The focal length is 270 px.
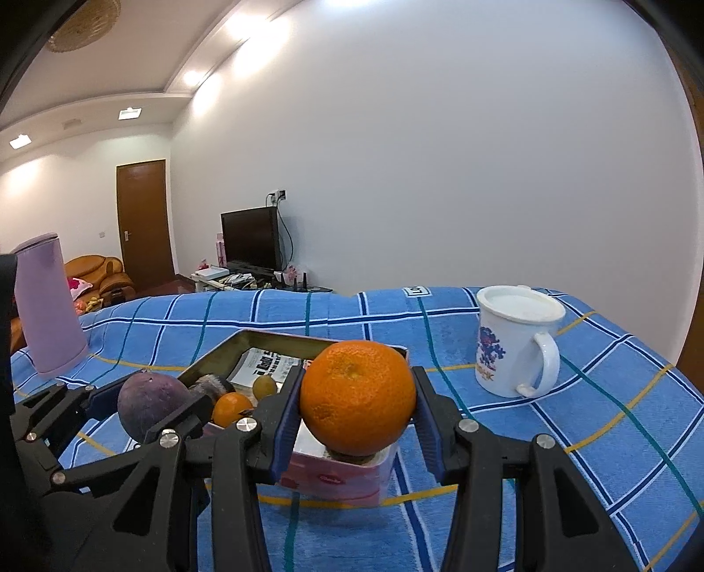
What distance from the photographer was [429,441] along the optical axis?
7.7 centimetres

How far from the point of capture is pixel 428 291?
0.375m

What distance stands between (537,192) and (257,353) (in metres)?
1.143

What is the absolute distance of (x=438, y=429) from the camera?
75 mm

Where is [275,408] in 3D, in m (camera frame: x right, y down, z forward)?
(-0.028, 0.036, 0.086)

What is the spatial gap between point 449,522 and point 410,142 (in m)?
1.372

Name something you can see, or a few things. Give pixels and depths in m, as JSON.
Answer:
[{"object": "lid", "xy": [519, 302], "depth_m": 0.253}, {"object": "purple fruit", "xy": [152, 405], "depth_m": 0.105}]

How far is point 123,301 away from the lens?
91.28 inches

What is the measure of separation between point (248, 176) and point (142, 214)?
272.5cm

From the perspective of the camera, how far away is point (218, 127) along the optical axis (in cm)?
207.2

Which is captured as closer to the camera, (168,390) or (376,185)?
(168,390)

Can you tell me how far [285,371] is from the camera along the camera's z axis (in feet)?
0.970

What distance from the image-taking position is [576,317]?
290mm

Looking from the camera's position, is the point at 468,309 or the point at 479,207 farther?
the point at 479,207

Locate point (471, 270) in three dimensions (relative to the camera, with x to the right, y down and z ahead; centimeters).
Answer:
(52.4, -15.1, 114.0)

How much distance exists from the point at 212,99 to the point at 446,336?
11.089 ft

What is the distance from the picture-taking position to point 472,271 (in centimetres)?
114.0

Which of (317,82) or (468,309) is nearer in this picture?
(468,309)
